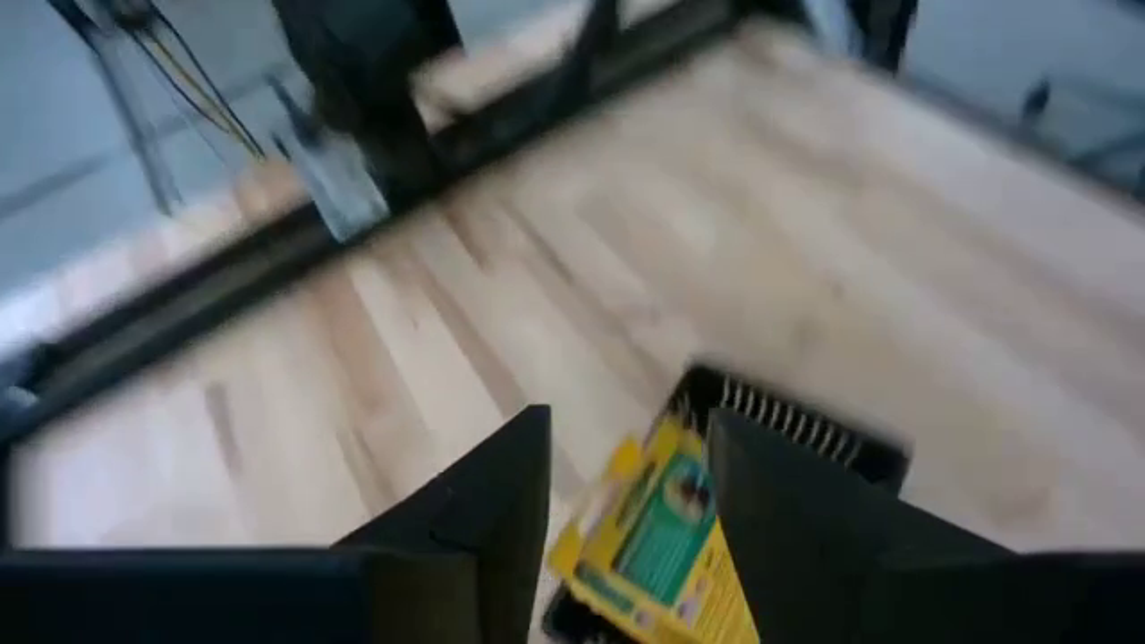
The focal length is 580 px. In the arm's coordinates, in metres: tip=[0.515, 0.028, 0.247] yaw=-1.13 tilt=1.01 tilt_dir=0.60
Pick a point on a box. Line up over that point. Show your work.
Box: pixel (662, 526)
Going straight down, the gripper lands at: (705, 615)
Offset right in the image ~ -0.014 m
Offset up in the image ~ 0.035 m
Image right, in the arm's axes = (cos(yaw), sin(yaw)) = (cos(-1.13), sin(-1.13)) = (0.427, -0.904)
Image up, in the arm's axes = (-sin(yaw), cos(yaw)) = (0.904, 0.427)
Move = offset right * image right + offset up * image up = -0.014 * (0.427, -0.904) + 0.035 * (0.904, 0.427) = (0.026, 0.028) m
New position = tip + move = (0.515, 0.028) + (0.026, 0.028) = (0.541, 0.056) m
Length of the move = sqrt(0.026**2 + 0.028**2) = 0.038 m
Lined up already (within 0.02 m)? 0.038 >= 0.02, so no
